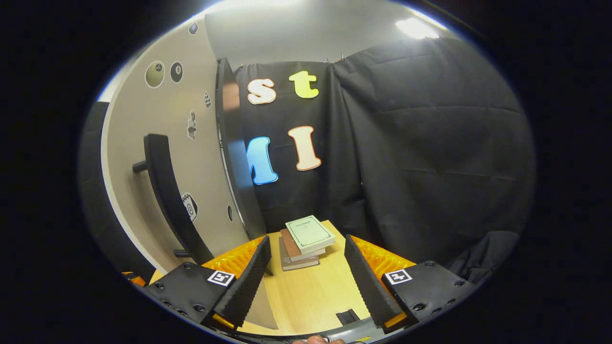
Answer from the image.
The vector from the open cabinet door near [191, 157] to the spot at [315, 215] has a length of 87.0 centimetres.
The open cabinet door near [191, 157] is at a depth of 17.8 centimetres.
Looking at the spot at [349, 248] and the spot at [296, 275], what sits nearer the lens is the spot at [349, 248].
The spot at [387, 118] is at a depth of 65.1 centimetres.
